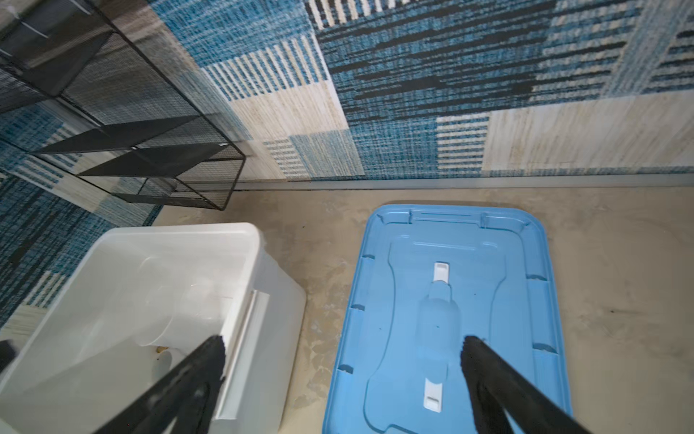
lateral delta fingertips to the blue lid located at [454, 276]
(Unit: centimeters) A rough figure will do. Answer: 16 centimeters to the right to line up with the blue lid located at [454, 276].
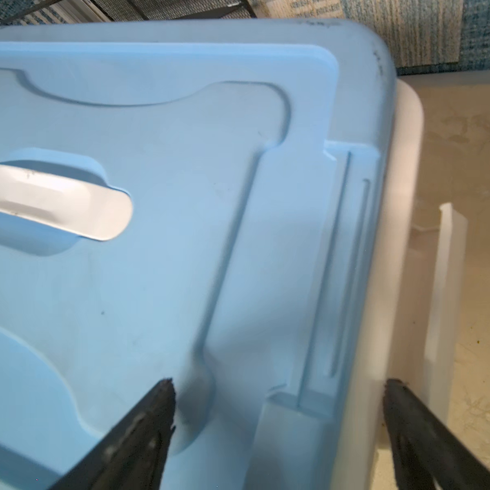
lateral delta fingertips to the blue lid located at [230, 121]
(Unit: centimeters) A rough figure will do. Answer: 2 centimeters to the left to line up with the blue lid located at [230, 121].
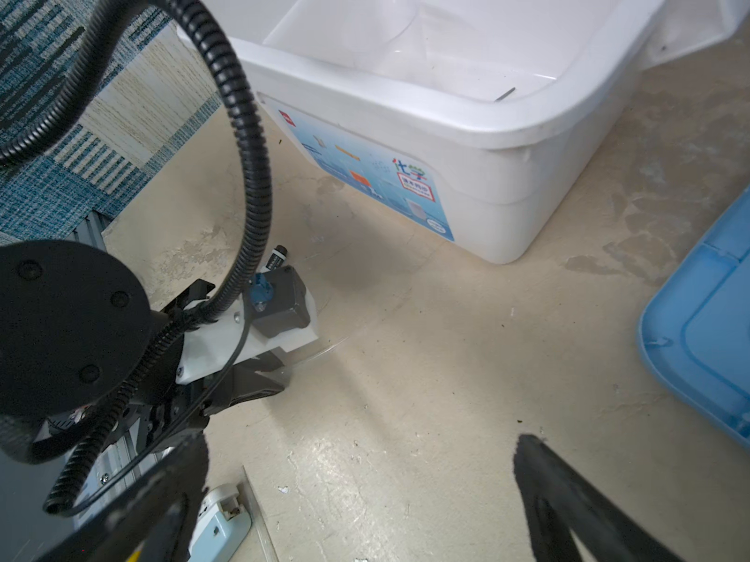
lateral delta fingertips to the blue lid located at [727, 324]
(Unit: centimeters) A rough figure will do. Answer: 23 centimeters to the right to line up with the blue lid located at [727, 324].
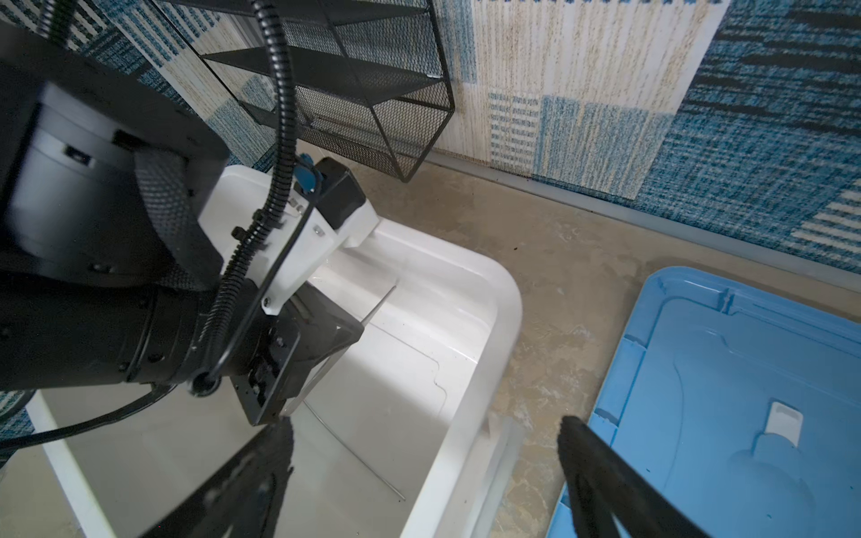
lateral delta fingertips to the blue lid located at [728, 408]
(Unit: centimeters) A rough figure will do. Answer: 26 centimeters to the right to line up with the blue lid located at [728, 408].
